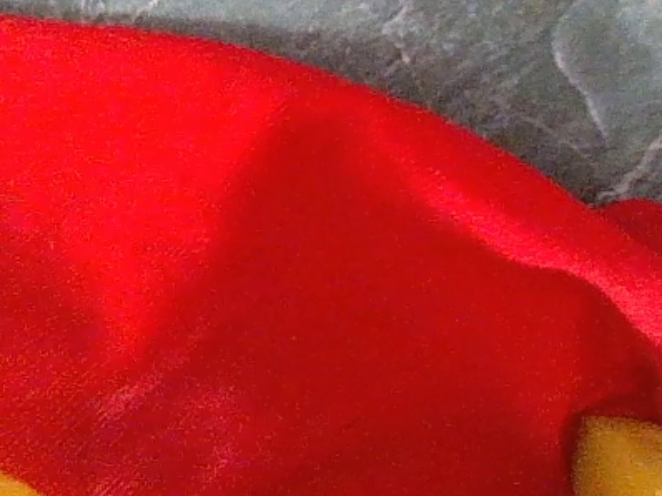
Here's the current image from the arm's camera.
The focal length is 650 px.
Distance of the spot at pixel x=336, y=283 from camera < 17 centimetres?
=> yes
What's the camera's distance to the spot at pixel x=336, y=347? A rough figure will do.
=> 0.08 metres
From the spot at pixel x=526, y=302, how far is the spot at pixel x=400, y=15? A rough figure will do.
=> 0.04 metres
